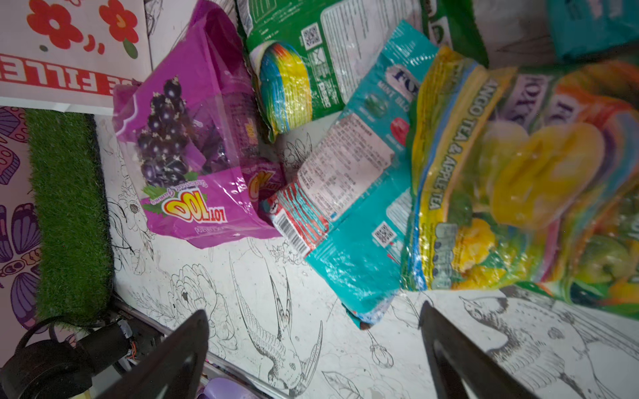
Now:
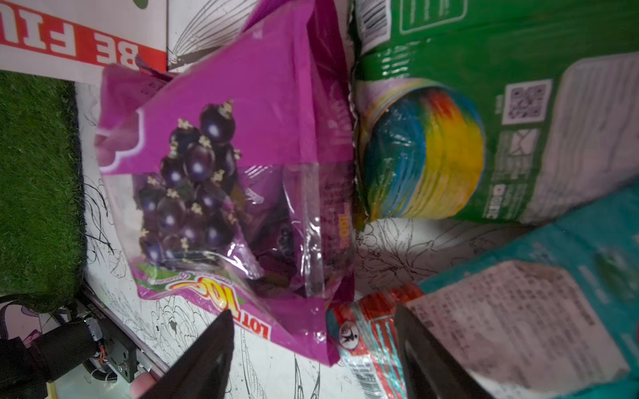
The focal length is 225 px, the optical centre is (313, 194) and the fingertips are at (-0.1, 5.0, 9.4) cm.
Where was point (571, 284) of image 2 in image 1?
[356, 117]
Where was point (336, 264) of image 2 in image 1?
[249, 153]
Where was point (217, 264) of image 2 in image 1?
[184, 168]
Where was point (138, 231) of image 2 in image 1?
[139, 163]
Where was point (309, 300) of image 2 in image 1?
[233, 172]
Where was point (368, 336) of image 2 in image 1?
[282, 199]
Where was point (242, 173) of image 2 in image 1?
[188, 111]
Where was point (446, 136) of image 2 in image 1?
[286, 65]
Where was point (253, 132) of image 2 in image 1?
[189, 87]
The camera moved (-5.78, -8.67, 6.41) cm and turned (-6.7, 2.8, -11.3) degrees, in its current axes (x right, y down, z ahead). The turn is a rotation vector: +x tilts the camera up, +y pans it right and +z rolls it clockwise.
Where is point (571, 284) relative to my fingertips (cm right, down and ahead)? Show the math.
In image 1: (356, 117)
Lens distortion: small
Without the rotation = (356, 117) rotated by (6.7, -2.8, 11.3) degrees = (364, 97)
Parallax in x = 364 − 571 = -207 px
Pixels from centre = 364 − 313 = 51 px
Depth = (focal length × move right − pixels from centre × move ahead) / parallax = (225 × (-5.78) − 51 × 6.41) / (-207) = (-1300.5 − 326.91) / (-207) = -1627.41 / (-207) = 7.9 cm
Right of the camera ≈ 9.0 cm
Down from the camera ≈ 2.9 cm
Offset = (right, down, depth) − fingertips = (9.0, 2.9, 7.9) − (-0.1, 5.0, 9.4) = (9.1, -2.1, -1.5) cm
Between the fingers? no
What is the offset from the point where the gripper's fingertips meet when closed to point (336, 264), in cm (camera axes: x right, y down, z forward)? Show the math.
In image 1: (249, 153)
Lens distortion: small
Without the rotation = (249, 153) rotated by (6.7, -2.8, 11.3) degrees = (247, 111)
Parallax in y = 111 − 264 = -153 px
Pixels from centre = 111 − 194 = -83 px
Depth = (focal length × move down − pixels from centre × move ahead) / parallax = (225 × (-8.67) − (-83) × 6.41) / (-153) = (-1950.75 − (-532.03)) / (-153) = -1418.72 / (-153) = 9.3 cm
Right of the camera ≈ 0.9 cm
Down from the camera ≈ 2.7 cm
Offset = (right, down, depth) − fingertips = (0.9, 2.7, 9.3) − (-0.1, 5.0, 9.4) = (1.0, -2.3, -0.1) cm
Between the fingers? no
